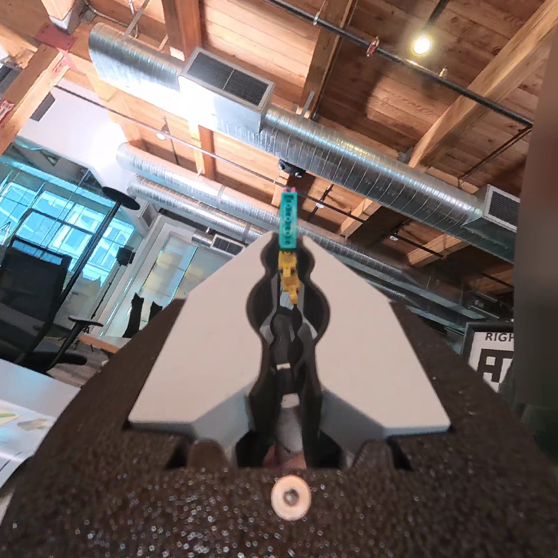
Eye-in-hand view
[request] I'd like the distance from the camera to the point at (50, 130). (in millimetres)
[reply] About 4437 mm
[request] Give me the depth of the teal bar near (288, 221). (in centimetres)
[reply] About 14.3 cm
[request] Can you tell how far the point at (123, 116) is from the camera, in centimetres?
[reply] About 418.9 cm
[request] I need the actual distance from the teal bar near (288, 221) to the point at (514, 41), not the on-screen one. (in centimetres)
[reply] About 301.7 cm
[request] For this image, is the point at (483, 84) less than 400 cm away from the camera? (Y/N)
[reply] Y
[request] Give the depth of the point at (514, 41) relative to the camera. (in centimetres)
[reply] About 214.3 cm
